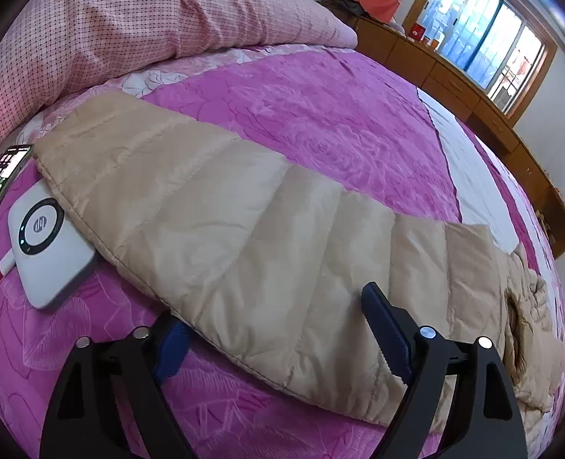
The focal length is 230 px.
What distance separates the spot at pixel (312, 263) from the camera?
0.122 meters
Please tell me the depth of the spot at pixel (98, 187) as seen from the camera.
0.100 meters
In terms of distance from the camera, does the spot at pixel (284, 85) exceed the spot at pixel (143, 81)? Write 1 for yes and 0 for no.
1
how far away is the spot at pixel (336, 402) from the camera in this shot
0.084 meters
